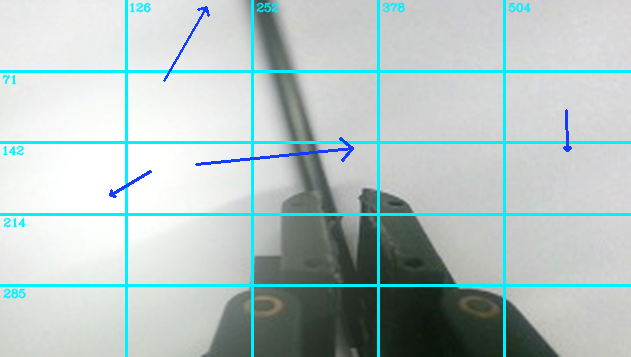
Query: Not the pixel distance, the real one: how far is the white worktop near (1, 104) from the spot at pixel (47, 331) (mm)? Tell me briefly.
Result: Around 57 mm.
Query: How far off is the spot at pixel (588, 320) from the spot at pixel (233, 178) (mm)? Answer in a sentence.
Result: My estimate is 88 mm.
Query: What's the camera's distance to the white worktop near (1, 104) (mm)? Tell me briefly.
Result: Somewhere near 116 mm.
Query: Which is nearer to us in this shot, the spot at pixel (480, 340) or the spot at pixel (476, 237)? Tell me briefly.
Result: The spot at pixel (480, 340), I think.
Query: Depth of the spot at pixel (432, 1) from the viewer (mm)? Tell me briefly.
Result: Estimated at 124 mm.
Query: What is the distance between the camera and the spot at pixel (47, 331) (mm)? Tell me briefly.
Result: 105 mm.
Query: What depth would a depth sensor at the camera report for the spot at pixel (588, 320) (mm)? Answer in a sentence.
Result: It's 108 mm away.
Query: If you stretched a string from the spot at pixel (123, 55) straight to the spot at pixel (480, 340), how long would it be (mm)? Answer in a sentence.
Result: They're about 104 mm apart.
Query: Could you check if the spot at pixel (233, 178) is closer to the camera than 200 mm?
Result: yes
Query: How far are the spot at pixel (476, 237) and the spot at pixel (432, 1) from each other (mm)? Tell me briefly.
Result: 61 mm
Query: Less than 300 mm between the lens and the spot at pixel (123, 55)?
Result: yes
